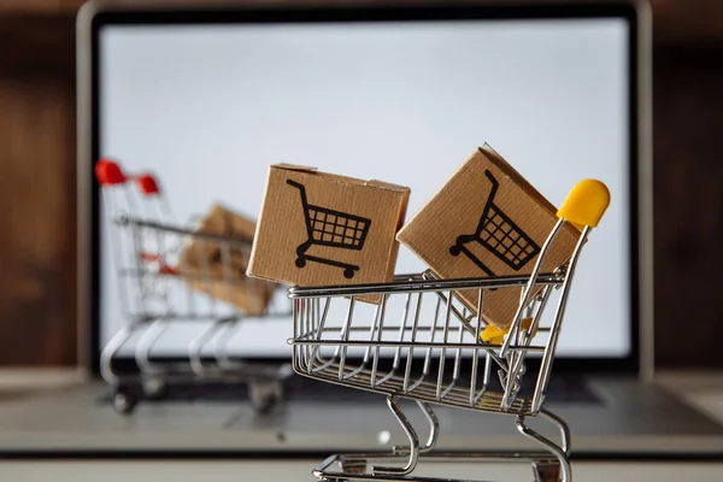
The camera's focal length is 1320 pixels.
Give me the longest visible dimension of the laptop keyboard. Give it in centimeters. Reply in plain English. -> It measures roughly 26.1 cm.
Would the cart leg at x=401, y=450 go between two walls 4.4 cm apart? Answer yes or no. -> yes
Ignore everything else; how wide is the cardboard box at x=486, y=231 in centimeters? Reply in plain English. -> Close to 5.0 cm.
